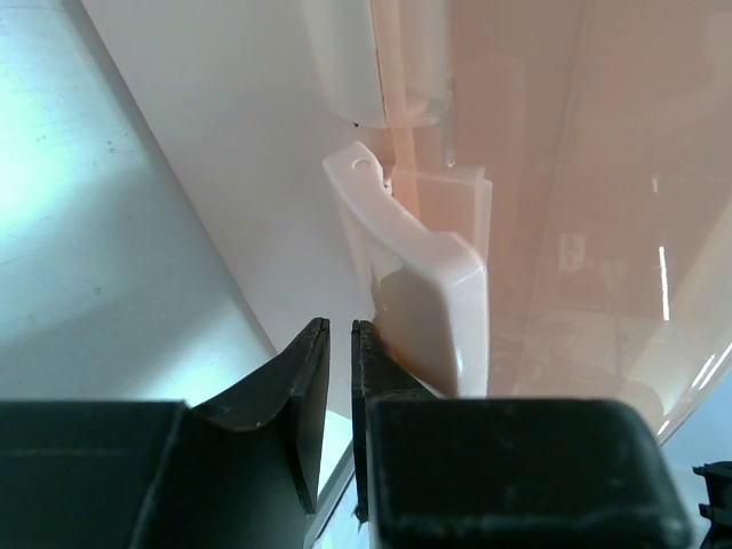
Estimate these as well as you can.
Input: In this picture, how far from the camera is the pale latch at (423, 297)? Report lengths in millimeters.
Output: 81 millimeters
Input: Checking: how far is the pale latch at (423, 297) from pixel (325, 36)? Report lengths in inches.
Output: 2.3 inches
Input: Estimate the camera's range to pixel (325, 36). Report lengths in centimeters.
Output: 9.4 centimeters
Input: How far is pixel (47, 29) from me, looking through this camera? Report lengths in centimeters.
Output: 13.2 centimeters
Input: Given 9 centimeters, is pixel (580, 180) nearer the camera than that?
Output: No
